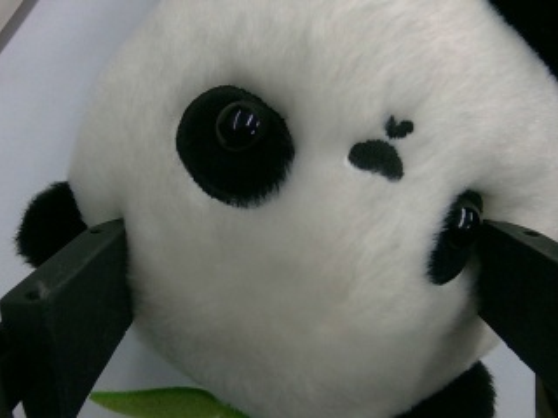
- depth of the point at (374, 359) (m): 0.080
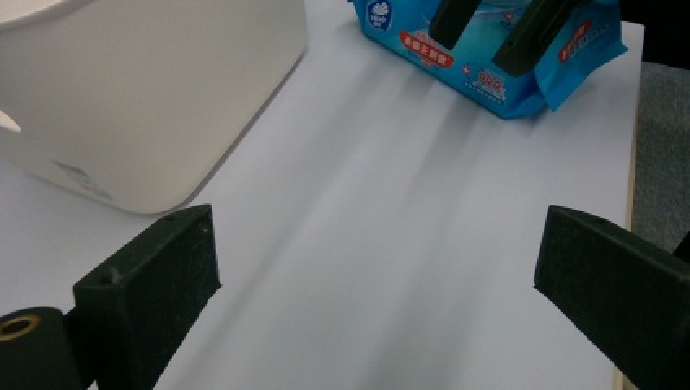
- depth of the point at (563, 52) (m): 0.254
